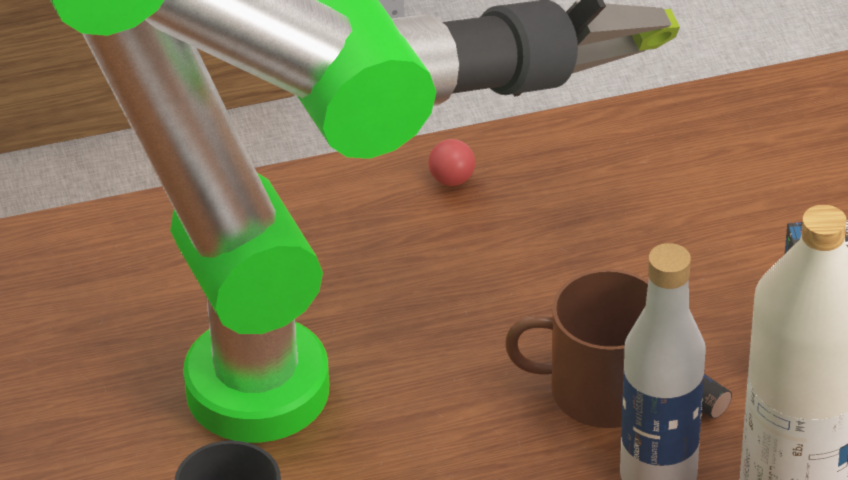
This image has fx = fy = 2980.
(1) which one closer to camera, the ball at (451, 162) or the bottle at (800, 359)?
Solution: bottle
(2) Along the viewing direction, how far away is the mug at (574, 336)? Measure in meters. Round it. Number only.
Solution: 2.4
(3) Work out how far pixel (255, 133) is from the camera's viewpoint. Measure in meters. Round it. Number only.
Solution: 3.9
(4) is pixel (443, 12) closer than 2 meters to the camera
Solution: no
(5) What's the spatial distance between the mug at (574, 336) and the ball at (451, 162)? Measure in meters. Round it. Number only.
Solution: 0.2
(6) If I'm looking through this camera, how far away is pixel (75, 19)? Measure in meters. Round it. Number only.
Solution: 2.0
